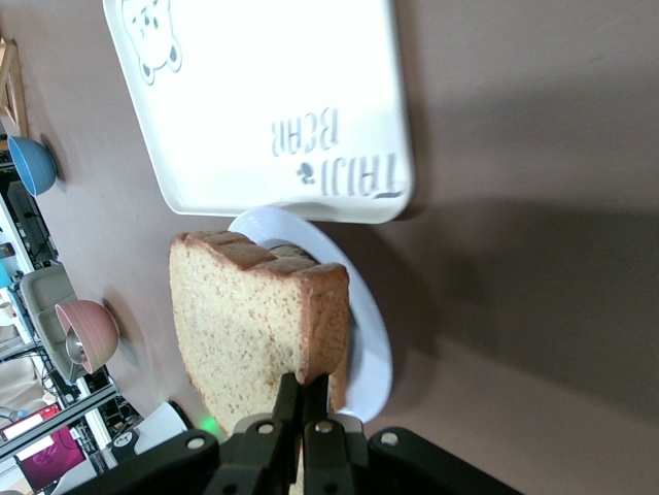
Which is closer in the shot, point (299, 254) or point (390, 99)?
point (390, 99)

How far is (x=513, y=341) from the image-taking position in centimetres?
25.9

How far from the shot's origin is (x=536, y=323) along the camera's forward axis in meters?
0.244

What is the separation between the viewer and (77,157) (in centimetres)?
75.6

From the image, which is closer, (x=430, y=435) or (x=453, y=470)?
(x=453, y=470)

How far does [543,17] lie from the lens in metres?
0.188

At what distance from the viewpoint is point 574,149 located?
0.198 metres

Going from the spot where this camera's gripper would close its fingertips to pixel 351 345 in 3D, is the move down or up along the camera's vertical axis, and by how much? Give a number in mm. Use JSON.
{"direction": "down", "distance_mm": 23}

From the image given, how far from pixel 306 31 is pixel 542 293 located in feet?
0.774

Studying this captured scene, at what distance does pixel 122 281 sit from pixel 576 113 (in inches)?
34.64

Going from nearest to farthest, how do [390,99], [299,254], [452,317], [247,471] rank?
[247,471]
[390,99]
[452,317]
[299,254]

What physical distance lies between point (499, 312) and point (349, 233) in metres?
0.129

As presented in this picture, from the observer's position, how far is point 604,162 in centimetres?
19.1

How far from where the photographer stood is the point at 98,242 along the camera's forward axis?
2.859 ft

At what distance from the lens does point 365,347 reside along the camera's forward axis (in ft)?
1.047

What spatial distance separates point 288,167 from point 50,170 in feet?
2.663

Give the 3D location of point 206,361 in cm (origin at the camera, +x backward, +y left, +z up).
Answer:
(-21.1, 6.7, -6.0)

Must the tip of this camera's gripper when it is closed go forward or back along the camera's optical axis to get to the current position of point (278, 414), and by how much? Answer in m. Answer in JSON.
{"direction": "back", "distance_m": 0.036}

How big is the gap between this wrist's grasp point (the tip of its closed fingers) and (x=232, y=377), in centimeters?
4.8

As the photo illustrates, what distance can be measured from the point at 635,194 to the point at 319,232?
0.192 m

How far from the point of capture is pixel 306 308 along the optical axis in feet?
0.475

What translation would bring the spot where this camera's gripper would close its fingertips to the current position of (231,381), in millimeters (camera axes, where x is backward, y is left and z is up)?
(-31, 39, -5)

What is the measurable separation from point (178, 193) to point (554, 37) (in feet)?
1.440

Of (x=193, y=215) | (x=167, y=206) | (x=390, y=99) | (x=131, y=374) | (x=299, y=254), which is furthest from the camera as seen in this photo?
(x=131, y=374)

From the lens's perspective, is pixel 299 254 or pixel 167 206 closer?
pixel 299 254

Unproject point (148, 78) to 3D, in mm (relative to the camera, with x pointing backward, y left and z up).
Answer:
(-458, 212, 197)

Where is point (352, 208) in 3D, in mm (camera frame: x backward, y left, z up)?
(-311, -16, 31)
